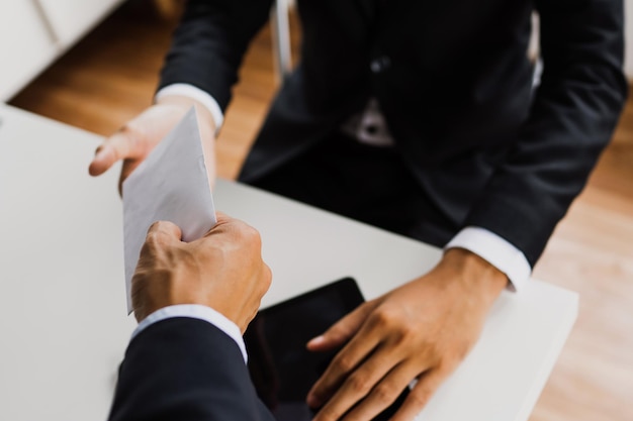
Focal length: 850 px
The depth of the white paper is 0.715 meters.
